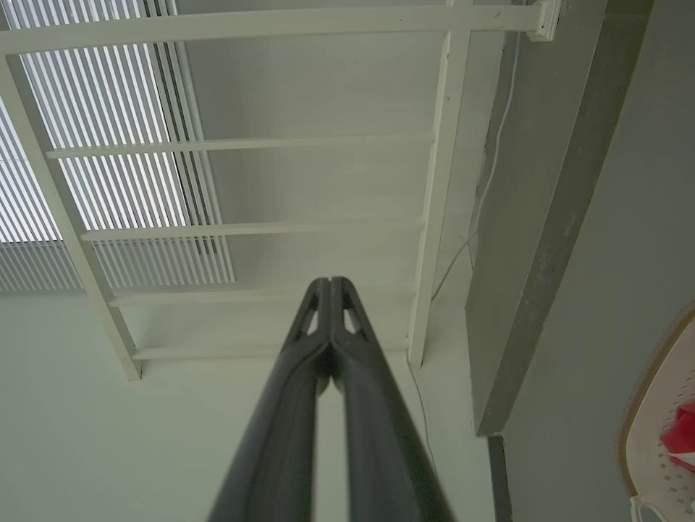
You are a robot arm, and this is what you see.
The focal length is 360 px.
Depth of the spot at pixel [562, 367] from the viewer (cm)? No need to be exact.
78 cm
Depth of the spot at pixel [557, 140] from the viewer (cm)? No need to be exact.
65 cm
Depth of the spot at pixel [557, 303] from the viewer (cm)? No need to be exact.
79 cm
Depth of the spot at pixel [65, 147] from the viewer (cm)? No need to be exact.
76 cm
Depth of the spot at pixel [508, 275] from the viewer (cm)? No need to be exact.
85 cm
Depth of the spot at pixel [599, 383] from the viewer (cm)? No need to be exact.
67 cm
